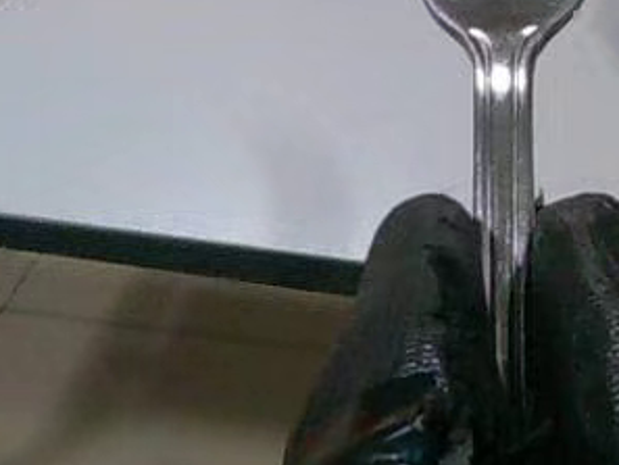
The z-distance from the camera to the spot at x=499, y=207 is 9.6 cm.
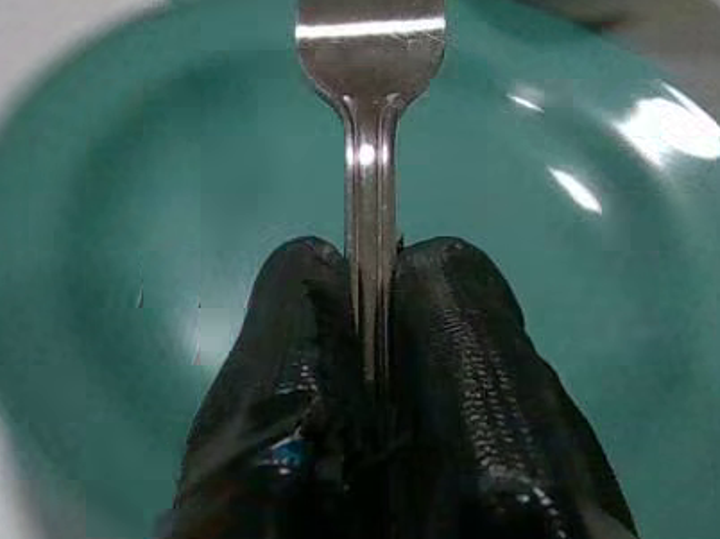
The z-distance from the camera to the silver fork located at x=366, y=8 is 11.4 cm.
